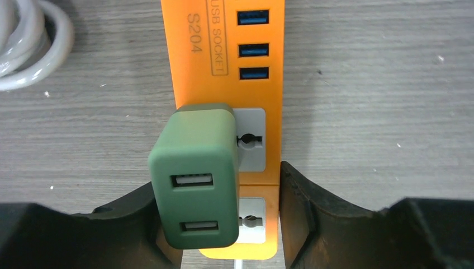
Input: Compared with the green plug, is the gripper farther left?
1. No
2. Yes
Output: 1.
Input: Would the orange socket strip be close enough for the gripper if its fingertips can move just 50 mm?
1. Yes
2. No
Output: 2.
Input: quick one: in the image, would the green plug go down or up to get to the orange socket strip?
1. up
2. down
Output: 1.
